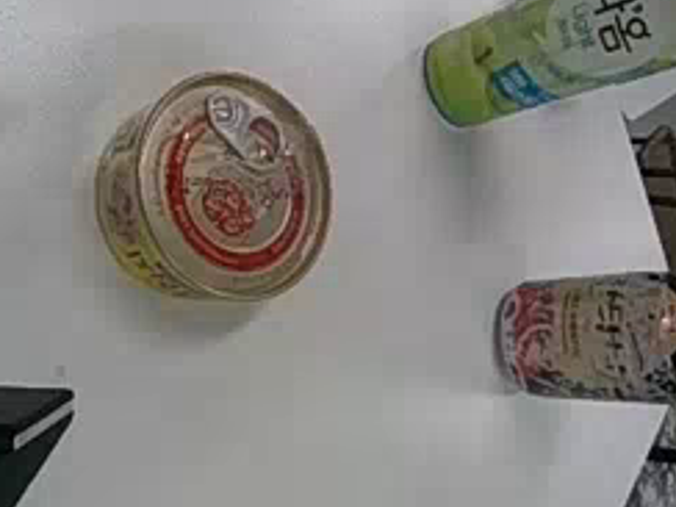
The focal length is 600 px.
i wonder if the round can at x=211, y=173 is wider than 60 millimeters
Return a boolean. true
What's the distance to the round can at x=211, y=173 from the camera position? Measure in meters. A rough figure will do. 0.19 meters
